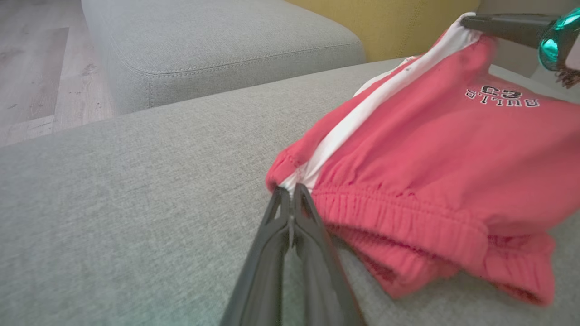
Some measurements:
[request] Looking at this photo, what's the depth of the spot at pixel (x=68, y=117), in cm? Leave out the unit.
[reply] 75.1
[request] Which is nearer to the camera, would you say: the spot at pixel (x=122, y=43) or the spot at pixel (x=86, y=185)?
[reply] spot at pixel (x=86, y=185)
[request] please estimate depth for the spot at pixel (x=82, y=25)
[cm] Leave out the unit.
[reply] 142.5
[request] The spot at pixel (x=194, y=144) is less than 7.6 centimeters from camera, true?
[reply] no
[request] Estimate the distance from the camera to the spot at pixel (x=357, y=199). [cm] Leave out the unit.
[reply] 9.7
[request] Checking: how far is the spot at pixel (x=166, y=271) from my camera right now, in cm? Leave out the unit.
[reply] 9.0
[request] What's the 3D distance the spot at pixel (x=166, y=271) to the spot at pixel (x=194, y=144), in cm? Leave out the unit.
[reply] 8.7
